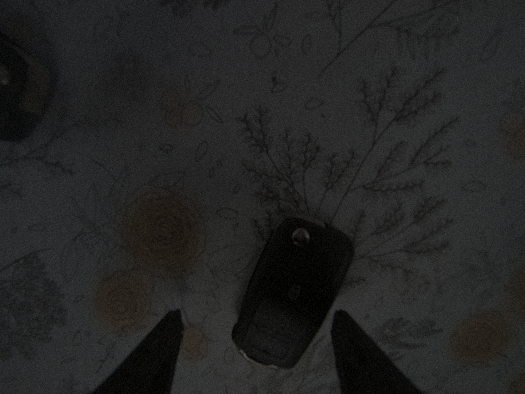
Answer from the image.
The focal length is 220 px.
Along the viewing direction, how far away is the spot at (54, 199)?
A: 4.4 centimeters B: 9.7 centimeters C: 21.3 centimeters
B
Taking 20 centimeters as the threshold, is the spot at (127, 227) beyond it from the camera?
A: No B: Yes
A
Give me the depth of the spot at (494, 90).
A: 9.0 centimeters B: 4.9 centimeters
A
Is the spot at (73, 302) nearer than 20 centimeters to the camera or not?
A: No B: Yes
B
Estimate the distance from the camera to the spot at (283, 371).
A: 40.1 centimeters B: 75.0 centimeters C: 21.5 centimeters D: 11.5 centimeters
D
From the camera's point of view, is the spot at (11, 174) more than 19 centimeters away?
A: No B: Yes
A
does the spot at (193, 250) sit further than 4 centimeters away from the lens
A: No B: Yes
B
